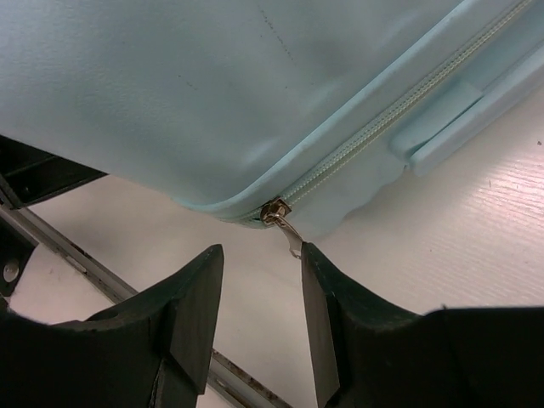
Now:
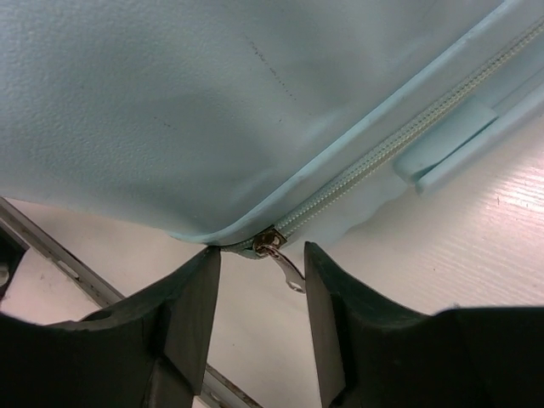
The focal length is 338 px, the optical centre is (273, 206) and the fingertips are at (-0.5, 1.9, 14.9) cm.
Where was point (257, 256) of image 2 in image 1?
[264, 225]
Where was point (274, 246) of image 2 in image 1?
[281, 215]
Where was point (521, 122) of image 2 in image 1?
[505, 100]
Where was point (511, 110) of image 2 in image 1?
[495, 88]
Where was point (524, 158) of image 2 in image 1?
[513, 142]
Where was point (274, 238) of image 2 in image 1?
[279, 208]
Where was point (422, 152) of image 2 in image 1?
[415, 129]
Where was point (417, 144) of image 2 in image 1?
[409, 120]
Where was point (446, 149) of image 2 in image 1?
[436, 125]
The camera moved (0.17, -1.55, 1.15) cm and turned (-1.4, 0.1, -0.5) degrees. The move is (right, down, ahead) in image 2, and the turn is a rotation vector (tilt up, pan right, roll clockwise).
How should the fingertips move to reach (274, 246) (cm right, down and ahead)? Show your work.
Match in image 1: (281, 215)
Lens distortion: small
With the camera's turn undone = (281, 215) rotated by (1.4, -0.1, 0.5) degrees = (280, 207)
Shift in y = 207 − 246 = -39 px
Pixels from centre = 207 − 206 = 1 px
Depth = (focal length × move down − pixels from centre × move ahead) ÷ shift = (338 × (-1.55) − 1 × 1.15) ÷ (-39) = (-523.9 − 1.15) ÷ (-39) = -525.05 ÷ (-39) = 13.5 cm
Right of the camera = (x − centre x) × depth ÷ focal length = (274 − 273) × 13.5 ÷ 338 = 0.0 cm
Down from the camera = (y − centre y) × depth ÷ focal length = (246 − 206) × 13.5 ÷ 338 = 1.6 cm
From the fingertips = (right, down, depth) − fingertips = (0.0, 1.6, 13.5) − (-0.5, 1.9, 14.9) = (0.5, -0.3, -1.4) cm
Between the fingers? maybe
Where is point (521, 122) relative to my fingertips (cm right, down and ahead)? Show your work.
Match in image 1: (505, 100)
Lens distortion: small
With the camera's turn undone = (505, 100) rotated by (1.4, -0.1, 0.5) degrees = (507, 93)
Shift in y = 93 − 122 = -29 px
Pixels from centre = 93 − 206 = -113 px
Depth = (focal length × move down − pixels from centre × move ahead) ÷ shift = (338 × (-1.55) − (-113) × 1.15) ÷ (-29) = (-523.9 − (-129.95)) ÷ (-29) = -393.95 ÷ (-29) = 13.6 cm
Right of the camera = (x − centre x) × depth ÷ focal length = (521 − 273) × 13.6 ÷ 338 = 10.0 cm
Down from the camera = (y − centre y) × depth ÷ focal length = (122 − 206) × 13.6 ÷ 338 = -3.4 cm
From the fingertips = (right, down, depth) − fingertips = (10.0, -3.4, 13.6) − (-0.5, 1.9, 14.9) = (10.5, -5.3, -1.3) cm
Between the fingers? no
